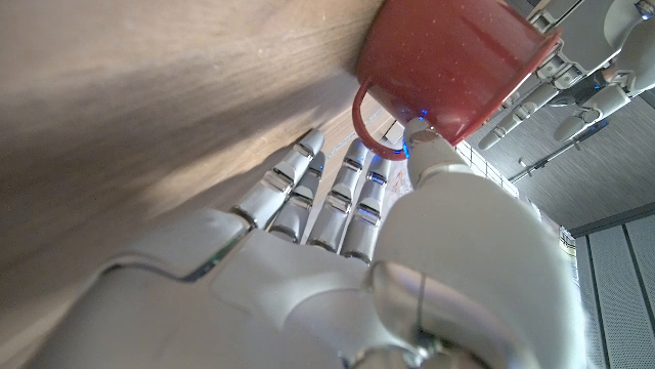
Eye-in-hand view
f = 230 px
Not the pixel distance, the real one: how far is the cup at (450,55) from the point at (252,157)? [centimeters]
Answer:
11.4 centimeters
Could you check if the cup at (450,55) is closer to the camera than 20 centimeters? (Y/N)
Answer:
Y
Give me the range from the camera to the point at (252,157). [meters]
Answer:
0.123 meters
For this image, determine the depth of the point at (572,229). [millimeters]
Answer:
1917 millimeters
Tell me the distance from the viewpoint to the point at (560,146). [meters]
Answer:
1.683 meters
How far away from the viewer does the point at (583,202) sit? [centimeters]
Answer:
178.3 centimeters
